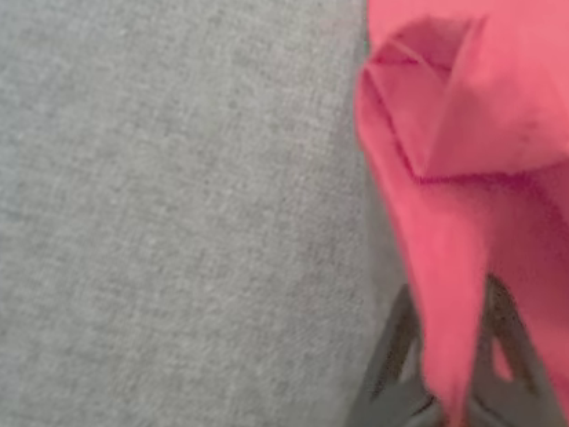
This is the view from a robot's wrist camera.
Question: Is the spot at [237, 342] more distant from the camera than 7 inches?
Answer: no

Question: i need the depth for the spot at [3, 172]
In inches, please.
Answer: Roughly 5.4 inches.

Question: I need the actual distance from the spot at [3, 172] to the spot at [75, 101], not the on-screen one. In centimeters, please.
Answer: That's roughly 2.0 centimeters.

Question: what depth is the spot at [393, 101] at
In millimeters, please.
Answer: Roughly 117 millimeters from the viewpoint.

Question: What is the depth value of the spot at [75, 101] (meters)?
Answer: It's roughly 0.147 meters from the lens.

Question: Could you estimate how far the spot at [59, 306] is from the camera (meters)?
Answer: About 0.129 meters from the camera.

